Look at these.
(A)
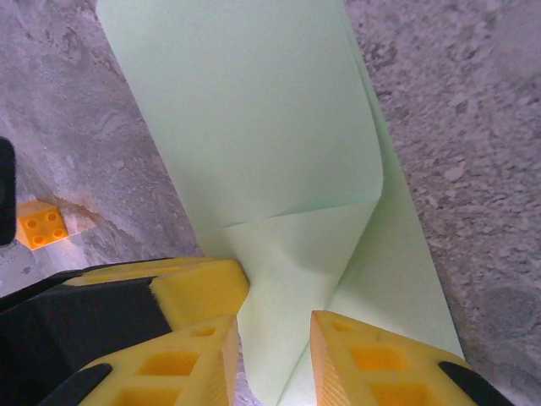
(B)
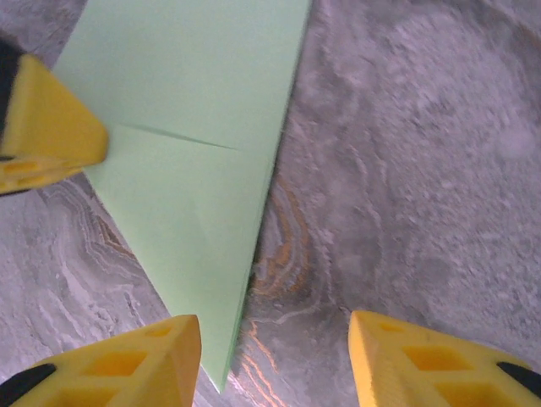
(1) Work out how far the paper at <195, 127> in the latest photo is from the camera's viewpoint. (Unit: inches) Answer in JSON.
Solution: {"estimate_in": 6.2}
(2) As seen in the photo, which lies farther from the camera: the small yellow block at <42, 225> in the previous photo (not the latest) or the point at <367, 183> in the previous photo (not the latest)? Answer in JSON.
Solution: {"estimate": "small yellow block at <42, 225> in the previous photo (not the latest)"}
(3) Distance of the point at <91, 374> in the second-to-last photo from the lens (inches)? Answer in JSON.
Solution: {"estimate_in": 2.4}
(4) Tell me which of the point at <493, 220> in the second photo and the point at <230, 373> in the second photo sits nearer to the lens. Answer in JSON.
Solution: {"estimate": "point at <493, 220> in the second photo"}
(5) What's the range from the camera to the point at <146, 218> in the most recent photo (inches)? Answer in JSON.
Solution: {"estimate_in": 6.2}
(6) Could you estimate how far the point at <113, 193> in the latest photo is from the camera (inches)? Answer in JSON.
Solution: {"estimate_in": 6.5}
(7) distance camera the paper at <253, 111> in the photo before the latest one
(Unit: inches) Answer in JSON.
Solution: {"estimate_in": 4.0}
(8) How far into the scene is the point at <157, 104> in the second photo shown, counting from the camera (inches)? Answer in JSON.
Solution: {"estimate_in": 6.5}
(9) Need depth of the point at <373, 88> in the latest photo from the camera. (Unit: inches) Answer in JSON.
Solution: {"estimate_in": 5.3}
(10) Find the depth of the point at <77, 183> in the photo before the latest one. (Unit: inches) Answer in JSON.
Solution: {"estimate_in": 9.6}
